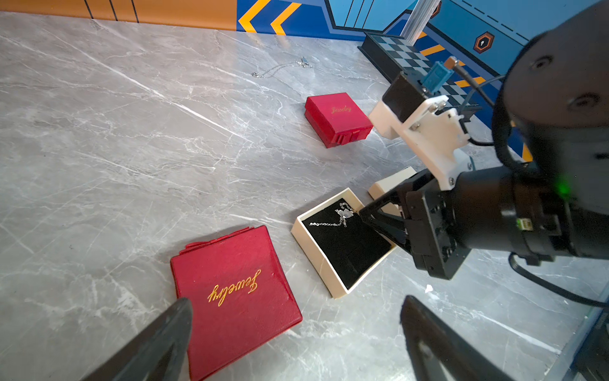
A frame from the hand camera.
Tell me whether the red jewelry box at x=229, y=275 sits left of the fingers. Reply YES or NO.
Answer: YES
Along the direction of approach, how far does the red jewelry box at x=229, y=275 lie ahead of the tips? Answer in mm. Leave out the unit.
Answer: 67
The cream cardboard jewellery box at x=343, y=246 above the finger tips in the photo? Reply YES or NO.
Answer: YES
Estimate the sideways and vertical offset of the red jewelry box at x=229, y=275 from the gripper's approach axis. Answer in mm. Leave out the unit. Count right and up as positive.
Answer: -58, -56
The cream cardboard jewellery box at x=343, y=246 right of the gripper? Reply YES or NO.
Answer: YES
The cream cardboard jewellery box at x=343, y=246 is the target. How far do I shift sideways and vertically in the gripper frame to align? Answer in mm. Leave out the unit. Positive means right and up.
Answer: 50, -73
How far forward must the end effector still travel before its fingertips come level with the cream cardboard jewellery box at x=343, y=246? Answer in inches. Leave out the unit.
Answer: 4.7
